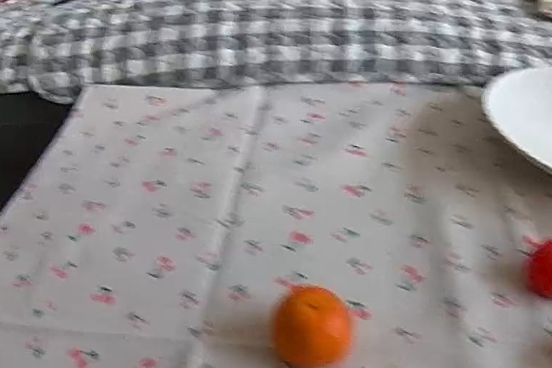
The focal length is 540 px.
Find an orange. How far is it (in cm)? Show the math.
Pixel: (310, 320)
Endpoints: (312, 286), (312, 367)
Size in pixels = 367 - 286 = 81 px
Actual size ≈ 4.1 cm
Distance from the camera = focal length · actual size / size in pixels = 540 · 4.1 / 81 = 27.3 cm
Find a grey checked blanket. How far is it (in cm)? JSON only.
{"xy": [254, 8], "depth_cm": 50.4}
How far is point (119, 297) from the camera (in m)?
0.310
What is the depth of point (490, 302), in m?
0.309
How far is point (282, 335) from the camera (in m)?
0.266
